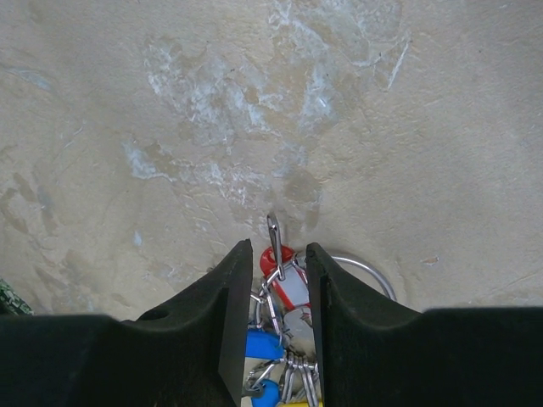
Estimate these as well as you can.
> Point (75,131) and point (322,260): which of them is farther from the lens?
Point (75,131), it's more distant.
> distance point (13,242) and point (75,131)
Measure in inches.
Approximately 3.7 inches.
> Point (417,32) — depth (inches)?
The depth is 5.7 inches.
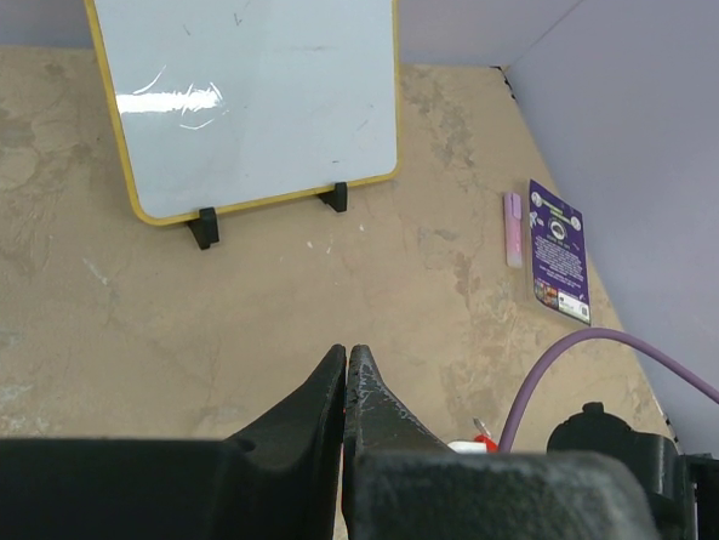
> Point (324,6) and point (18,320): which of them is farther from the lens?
Point (324,6), it's more distant.
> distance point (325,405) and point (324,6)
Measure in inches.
Approximately 17.6 inches.
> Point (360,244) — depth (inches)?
The depth is 20.8 inches.
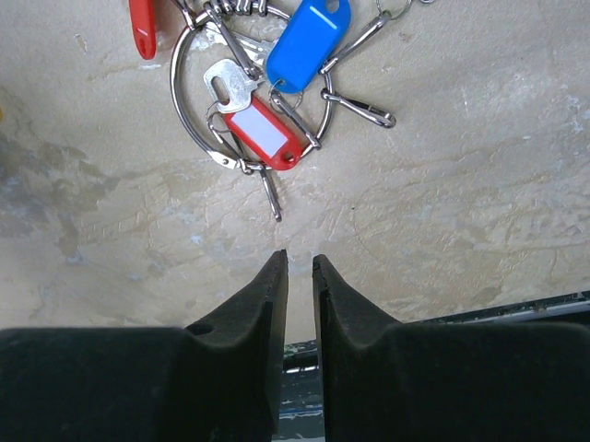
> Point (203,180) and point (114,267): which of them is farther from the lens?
Point (114,267), it's more distant.
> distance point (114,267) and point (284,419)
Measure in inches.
Approximately 8.8 inches.
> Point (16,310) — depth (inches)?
The depth is 13.4 inches.
